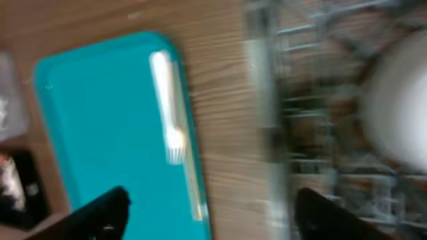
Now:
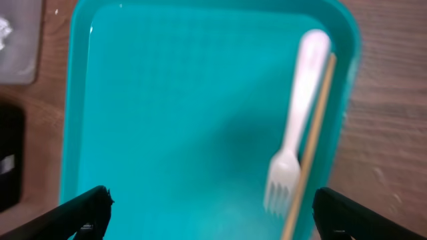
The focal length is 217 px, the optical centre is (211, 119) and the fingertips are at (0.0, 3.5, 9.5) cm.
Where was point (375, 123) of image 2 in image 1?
[208, 94]
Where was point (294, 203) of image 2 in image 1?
[188, 153]
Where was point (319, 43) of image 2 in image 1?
[159, 58]
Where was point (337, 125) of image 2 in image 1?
[187, 103]
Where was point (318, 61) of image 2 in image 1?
[163, 70]
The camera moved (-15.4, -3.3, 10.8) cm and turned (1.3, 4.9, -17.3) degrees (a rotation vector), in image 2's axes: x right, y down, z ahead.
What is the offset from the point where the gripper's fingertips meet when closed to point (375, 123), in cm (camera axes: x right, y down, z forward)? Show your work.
Match in image 1: (208, 94)
Lens distortion: small
Without the rotation = (208, 94) rotated by (-1.3, -4.9, 17.3) degrees = (197, 96)
Parallax in x = 197 - 375 = -178 px
Pixels from centre = 197 - 211 = -14 px
Depth = (focal length · move right - pixels from centre · move ahead) / parallax = (217 · (-15.4) - (-14) · 10.8) / (-178) = (-3341.8 - (-151.2)) / (-178) = -3190.6 / (-178) = 17.9 cm
Right of the camera ≈ 13.7 cm
Down from the camera ≈ 0.4 cm
Offset = (right, down, depth) - fingertips = (13.7, 0.4, 17.9) - (0.0, 3.5, 9.5) = (13.7, -3.1, 8.4) cm
If I closed now, would that point be between the fingertips? no
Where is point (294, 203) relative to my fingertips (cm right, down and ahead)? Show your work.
Match in image 1: (188, 153)
Lens distortion: small
Without the rotation = (188, 153) rotated by (-1.3, -4.9, 17.3) degrees = (159, 147)
Parallax in x = 159 - 294 = -135 px
Pixels from centre = 159 - 211 = -52 px
Depth = (focal length · move right - pixels from centre · move ahead) / parallax = (217 · (-15.4) - (-52) · 10.8) / (-135) = (-3341.8 - (-561.6)) / (-135) = -2780.2 / (-135) = 20.6 cm
Right of the camera = (x - centre x) · depth / focal length = (294 - 211) · 20.6 / 217 = 7.9 cm
Down from the camera = (y - centre y) · depth / focal length = (203 - 119) · 20.6 / 217 = 8.0 cm
Offset = (right, down, depth) - fingertips = (7.9, 8.0, 20.6) - (0.0, 3.5, 9.5) = (7.9, 4.5, 11.1) cm
If I closed now, would that point be between the fingertips? no
